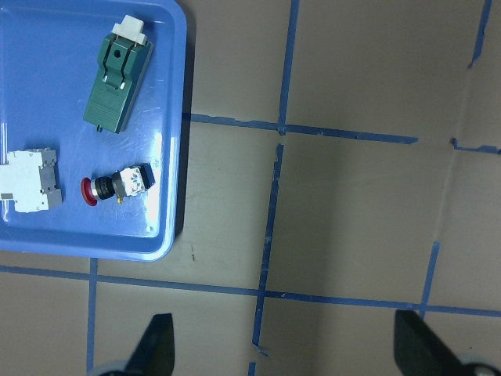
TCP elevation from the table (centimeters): 34
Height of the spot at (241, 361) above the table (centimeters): 0
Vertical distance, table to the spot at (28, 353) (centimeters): 0
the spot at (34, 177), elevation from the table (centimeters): 3
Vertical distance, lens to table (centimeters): 49
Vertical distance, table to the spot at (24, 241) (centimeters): 2
